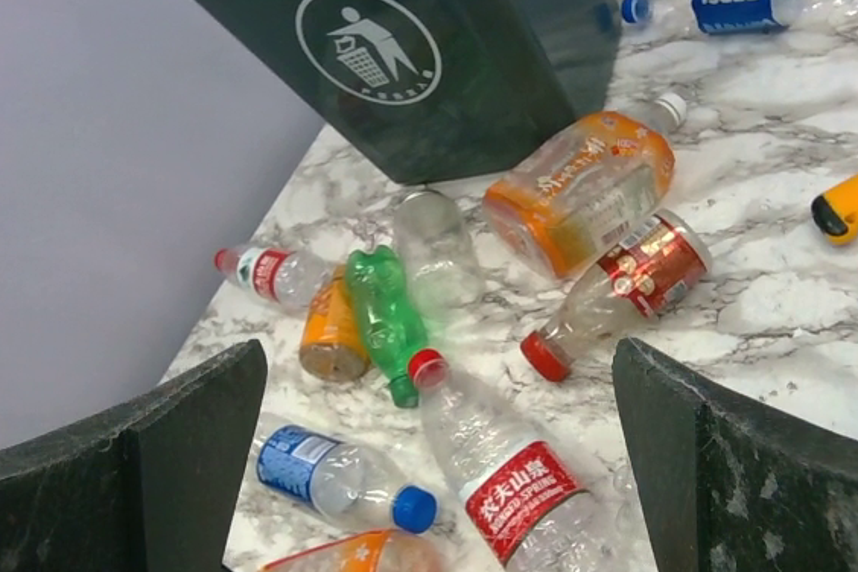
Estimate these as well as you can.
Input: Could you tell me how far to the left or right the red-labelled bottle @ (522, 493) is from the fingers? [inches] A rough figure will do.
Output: right 2
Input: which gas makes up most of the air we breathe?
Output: nitrogen
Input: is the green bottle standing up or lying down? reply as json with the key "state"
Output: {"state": "lying down"}
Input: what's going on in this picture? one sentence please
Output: a robot gripper is positioned over a marble-patterned surface scattered with empty plastic drinks containers, with a dark bin at the top.
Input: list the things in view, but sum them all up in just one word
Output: recyclables
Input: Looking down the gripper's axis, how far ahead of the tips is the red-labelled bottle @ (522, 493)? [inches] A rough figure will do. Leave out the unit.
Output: 2
